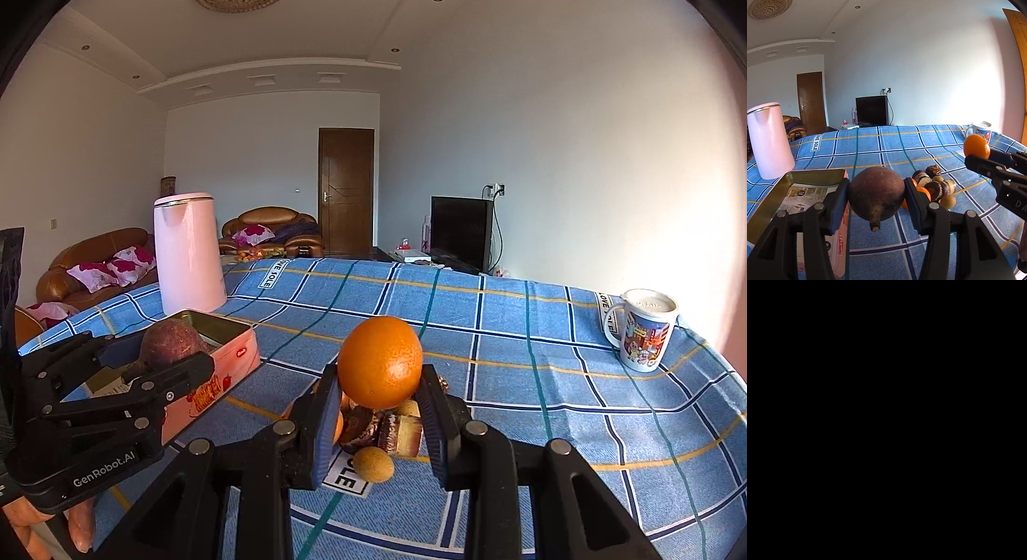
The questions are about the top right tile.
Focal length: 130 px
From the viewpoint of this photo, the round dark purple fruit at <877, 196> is 9 cm away.
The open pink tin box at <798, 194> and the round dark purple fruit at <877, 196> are 24 cm apart.
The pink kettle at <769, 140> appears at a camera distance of 25 cm.
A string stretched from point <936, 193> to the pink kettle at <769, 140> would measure 42 cm.
